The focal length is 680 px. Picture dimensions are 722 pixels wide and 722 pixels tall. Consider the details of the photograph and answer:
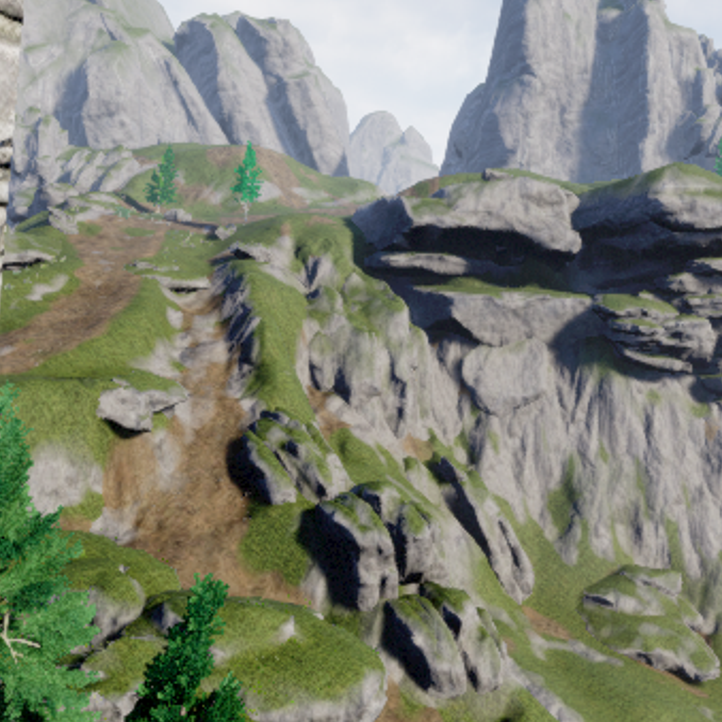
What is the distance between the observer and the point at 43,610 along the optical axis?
1868cm

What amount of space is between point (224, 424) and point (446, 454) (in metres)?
26.0

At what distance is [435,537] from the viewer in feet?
143

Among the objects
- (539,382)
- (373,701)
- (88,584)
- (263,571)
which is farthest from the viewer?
(539,382)

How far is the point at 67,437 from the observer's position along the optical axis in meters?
43.8

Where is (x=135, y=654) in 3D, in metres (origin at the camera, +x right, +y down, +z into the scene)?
(-7.74, 9.93, 26.24)

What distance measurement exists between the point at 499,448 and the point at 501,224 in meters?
24.1

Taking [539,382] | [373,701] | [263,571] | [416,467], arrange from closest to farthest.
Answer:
[373,701], [263,571], [416,467], [539,382]

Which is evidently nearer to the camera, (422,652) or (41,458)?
(422,652)

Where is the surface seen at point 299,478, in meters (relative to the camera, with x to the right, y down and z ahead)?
(-3.83, 7.21, 46.49)

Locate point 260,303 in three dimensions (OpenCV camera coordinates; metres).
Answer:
(-9.14, -5.77, 64.20)

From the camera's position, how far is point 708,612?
6600 centimetres

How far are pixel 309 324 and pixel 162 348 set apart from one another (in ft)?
55.5

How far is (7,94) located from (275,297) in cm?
6322

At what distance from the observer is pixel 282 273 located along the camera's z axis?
71.7 metres

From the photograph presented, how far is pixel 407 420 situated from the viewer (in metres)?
65.9

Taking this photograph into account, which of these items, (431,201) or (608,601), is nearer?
(608,601)

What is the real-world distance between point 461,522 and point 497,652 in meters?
24.4

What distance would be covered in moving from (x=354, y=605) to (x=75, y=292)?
37.7 m

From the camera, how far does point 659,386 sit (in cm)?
7561

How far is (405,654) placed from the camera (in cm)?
3969

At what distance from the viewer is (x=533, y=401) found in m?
74.2

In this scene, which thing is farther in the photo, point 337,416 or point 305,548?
point 337,416
